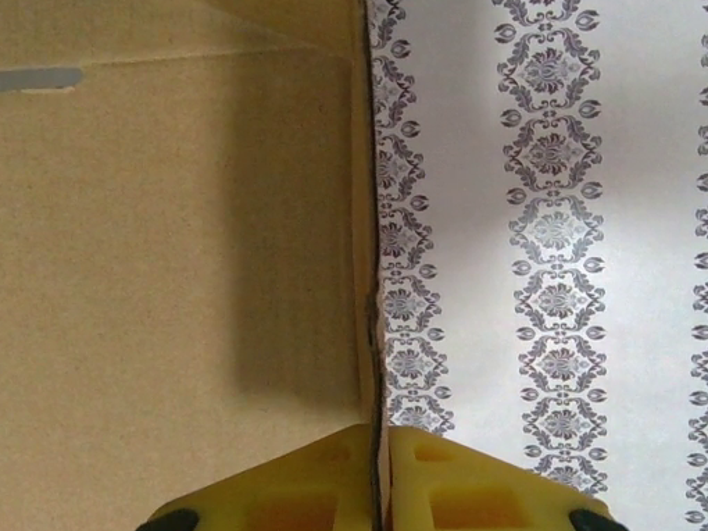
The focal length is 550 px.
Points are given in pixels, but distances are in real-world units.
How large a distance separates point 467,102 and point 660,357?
25.5cm

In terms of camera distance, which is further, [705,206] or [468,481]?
[705,206]

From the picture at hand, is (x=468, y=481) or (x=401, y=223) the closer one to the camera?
(x=468, y=481)

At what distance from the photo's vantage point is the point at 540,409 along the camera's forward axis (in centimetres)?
47.6

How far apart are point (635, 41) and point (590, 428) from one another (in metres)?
0.316

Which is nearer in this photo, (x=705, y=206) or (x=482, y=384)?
(x=705, y=206)

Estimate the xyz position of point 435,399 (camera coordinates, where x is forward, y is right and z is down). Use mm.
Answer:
(505, 75, 123)

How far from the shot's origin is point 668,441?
17.73 inches

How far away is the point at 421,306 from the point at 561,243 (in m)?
0.129

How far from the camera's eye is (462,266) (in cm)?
45.0

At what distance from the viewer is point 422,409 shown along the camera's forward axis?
512mm

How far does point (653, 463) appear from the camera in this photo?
462 millimetres

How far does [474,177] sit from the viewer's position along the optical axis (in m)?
0.421

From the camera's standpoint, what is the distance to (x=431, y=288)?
1.530ft

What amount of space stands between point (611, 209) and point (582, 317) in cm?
9.2

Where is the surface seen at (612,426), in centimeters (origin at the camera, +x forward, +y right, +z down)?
(46.1, 22.2, 13.8)

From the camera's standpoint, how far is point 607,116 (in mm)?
377
